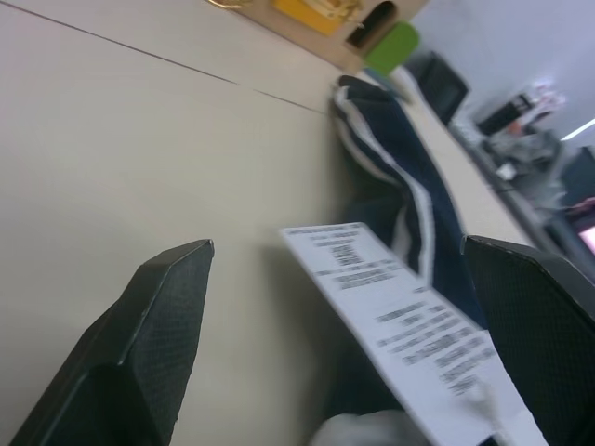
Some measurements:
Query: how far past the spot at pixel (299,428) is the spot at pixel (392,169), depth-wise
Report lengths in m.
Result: By about 0.109 metres.
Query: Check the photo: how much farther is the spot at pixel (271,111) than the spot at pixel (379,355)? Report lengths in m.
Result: It's 0.122 metres deeper.
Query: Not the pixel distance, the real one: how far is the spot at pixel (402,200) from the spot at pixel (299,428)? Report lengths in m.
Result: Somewhere around 0.150 metres.
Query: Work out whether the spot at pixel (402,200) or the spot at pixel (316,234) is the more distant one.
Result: The spot at pixel (402,200) is further.
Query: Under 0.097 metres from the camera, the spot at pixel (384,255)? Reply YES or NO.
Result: NO.
